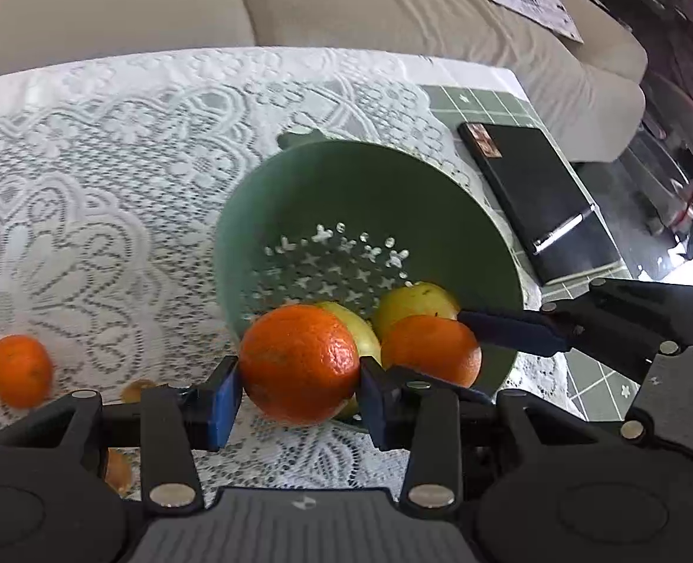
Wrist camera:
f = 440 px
(1) Depth of point (x=567, y=107) from the viewer (m)?
Solution: 0.805 meters
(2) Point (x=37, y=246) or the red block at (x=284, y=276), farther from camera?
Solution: I can't see the red block here.
(3) How far do you reckon point (x=45, y=303) is from point (x=375, y=74) (m)?
Solution: 0.435 meters
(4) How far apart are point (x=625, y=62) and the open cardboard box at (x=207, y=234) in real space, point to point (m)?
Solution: I can't spot any open cardboard box.
(5) Along the viewing direction, how far away is the green colander at (x=360, y=187) (m)?
Solution: 0.327 meters
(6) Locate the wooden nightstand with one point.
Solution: There isn't a wooden nightstand in this view.
(7) Point (x=633, y=174) from the small orange at (x=18, y=370), distance (m)?
Solution: 1.691 meters
